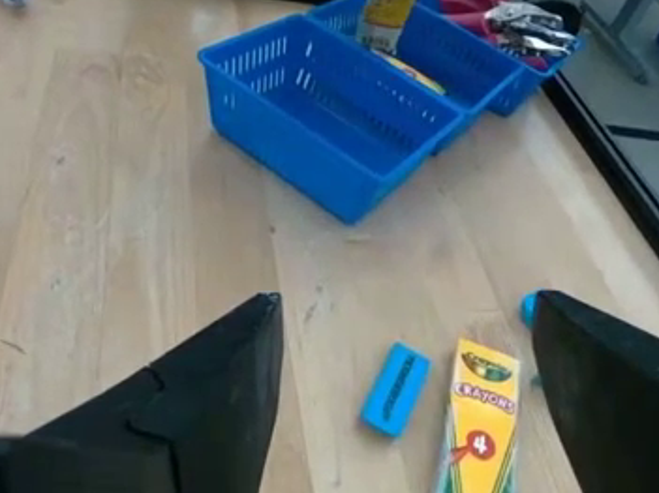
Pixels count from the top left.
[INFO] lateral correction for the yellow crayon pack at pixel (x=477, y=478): right
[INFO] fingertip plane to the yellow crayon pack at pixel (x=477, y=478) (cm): 12.5
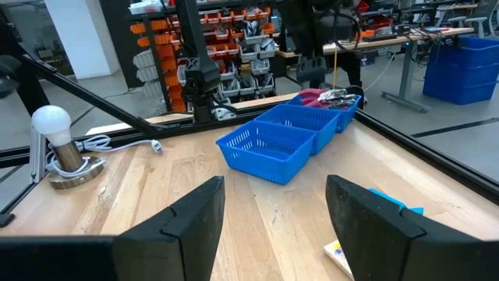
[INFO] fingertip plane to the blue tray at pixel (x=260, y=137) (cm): 40.5
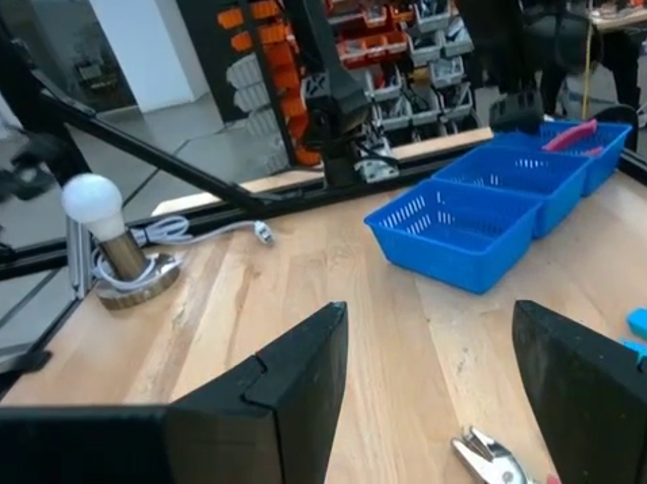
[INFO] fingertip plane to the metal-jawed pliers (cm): 11.0
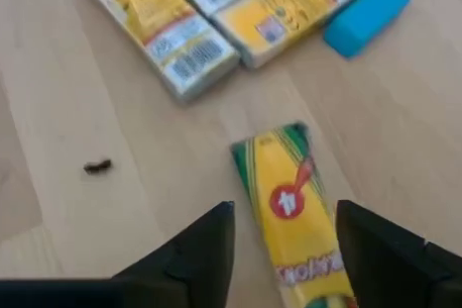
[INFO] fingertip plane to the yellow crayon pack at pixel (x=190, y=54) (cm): 7.4
